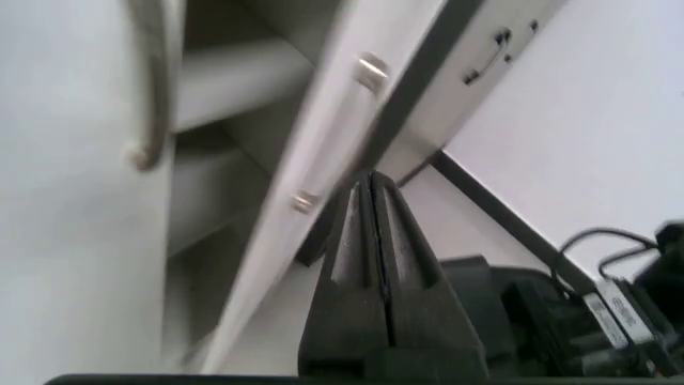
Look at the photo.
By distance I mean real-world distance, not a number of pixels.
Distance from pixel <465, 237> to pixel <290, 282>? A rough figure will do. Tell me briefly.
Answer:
Estimated: 51 cm.
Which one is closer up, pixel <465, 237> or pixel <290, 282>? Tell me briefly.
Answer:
Pixel <290, 282>, I think.
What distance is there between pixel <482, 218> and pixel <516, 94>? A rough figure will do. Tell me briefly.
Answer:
37 cm or so.
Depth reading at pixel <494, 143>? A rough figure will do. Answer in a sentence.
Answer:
It's 95 cm away.
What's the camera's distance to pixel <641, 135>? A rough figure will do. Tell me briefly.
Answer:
Depth: 77 cm.
